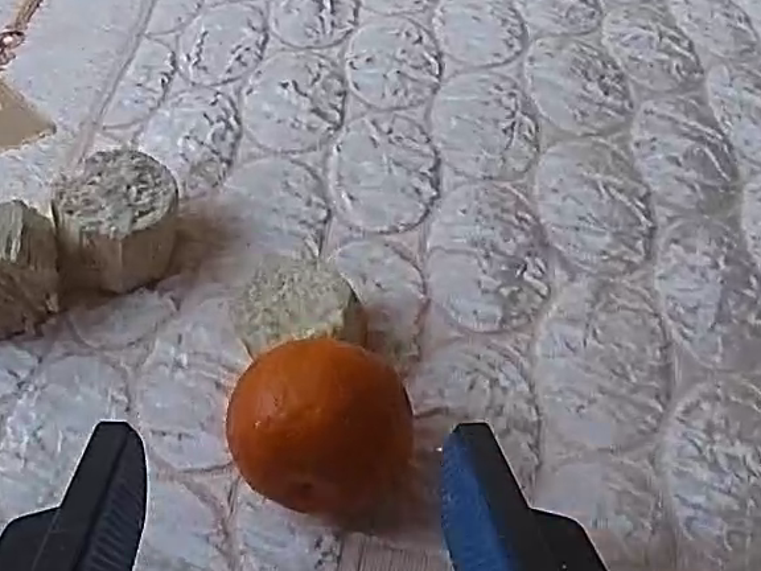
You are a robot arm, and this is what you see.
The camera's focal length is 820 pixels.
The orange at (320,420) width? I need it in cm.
3.4 cm
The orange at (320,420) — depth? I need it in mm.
133 mm
